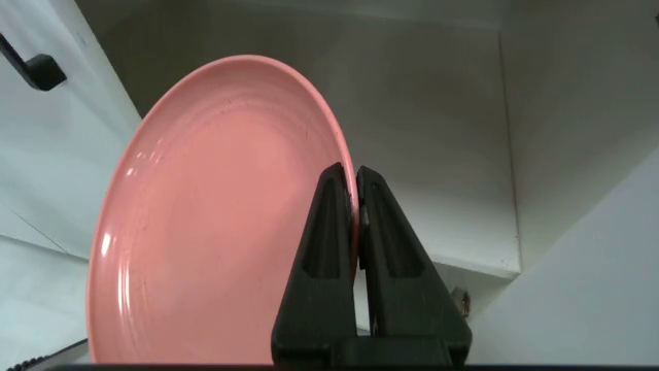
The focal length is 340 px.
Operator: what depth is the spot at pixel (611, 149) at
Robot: 21.8 cm
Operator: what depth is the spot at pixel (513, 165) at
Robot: 39.4 cm
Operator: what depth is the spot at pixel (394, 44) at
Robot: 53.8 cm
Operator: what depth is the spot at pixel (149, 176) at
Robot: 18.4 cm
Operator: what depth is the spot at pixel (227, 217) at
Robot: 16.0 cm
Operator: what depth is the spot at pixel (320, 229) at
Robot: 9.1 cm
